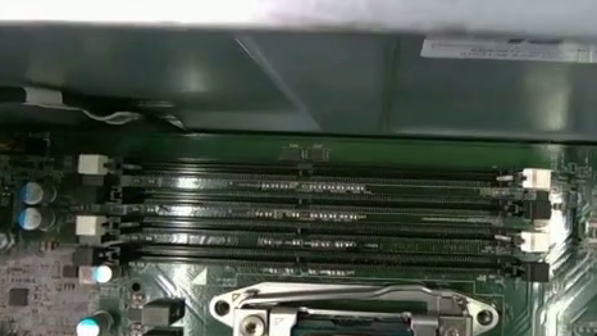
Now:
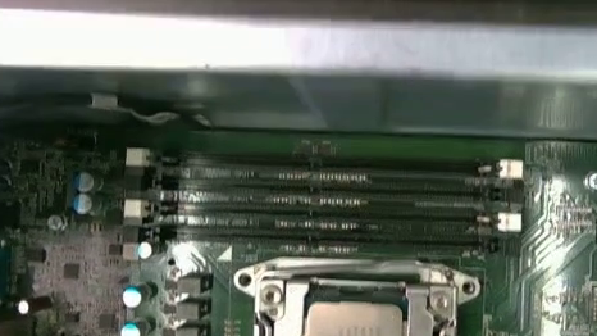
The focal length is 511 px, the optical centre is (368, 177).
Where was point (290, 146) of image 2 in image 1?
[275, 151]
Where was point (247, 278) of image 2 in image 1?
[225, 307]
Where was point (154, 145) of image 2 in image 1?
[114, 150]
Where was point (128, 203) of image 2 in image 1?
[81, 219]
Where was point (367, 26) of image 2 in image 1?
out of view
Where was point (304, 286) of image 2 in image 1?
[291, 316]
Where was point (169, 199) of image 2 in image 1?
[133, 214]
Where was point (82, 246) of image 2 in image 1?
[32, 268]
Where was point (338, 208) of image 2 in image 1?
[332, 224]
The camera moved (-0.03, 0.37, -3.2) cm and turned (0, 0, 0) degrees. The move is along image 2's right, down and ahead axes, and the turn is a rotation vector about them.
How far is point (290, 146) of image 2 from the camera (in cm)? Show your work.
Same point in image 1: (275, 151)
Lens distortion: small
With the camera's turn undone = (275, 151) rotated by (0, 0, 0) degrees = (275, 151)
Disparity in x = 275 − 290 = -15 px
Pixels from centre = 275 − 368 = -93 px
Depth = (focal length × move right − pixels from centre × move ahead) ÷ disparity = (511 × (-0.03) − (-93) × (-3.2)) ÷ (-15) = (-15.33 − 297.6) ÷ (-15) = -312.93 ÷ (-15) = 20.9 cm
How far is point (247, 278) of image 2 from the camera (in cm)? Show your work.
Same point in image 1: (225, 307)
Lens distortion: small
With the camera's turn undone = (225, 307) rotated by (0, 0, 0) degrees = (225, 307)
Disparity in y = 307 − 278 = 29 px
Pixels from centre = 307 − 177 = 130 px
Depth = (focal length × move down − pixels from centre × move ahead) ÷ disparity = (511 × 0.37 − 130 × (-3.2)) ÷ 29 = (189.07 − (-416)) ÷ 29 = 605.07 ÷ 29 = 20.9 cm
